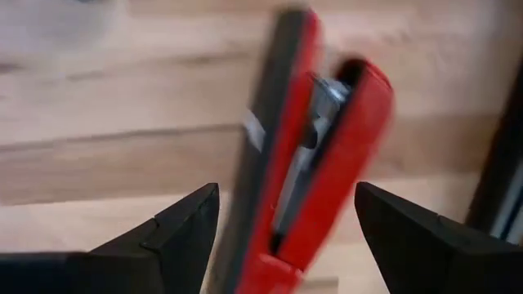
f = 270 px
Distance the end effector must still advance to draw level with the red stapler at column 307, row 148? About 12 mm
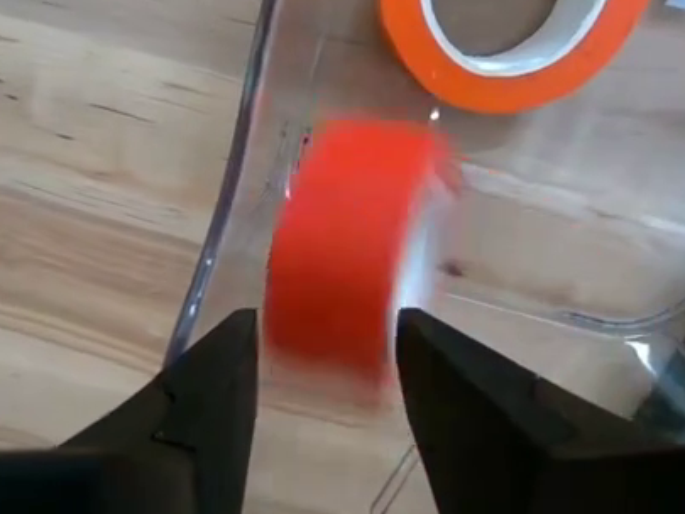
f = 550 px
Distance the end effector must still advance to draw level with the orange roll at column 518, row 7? About 71 mm
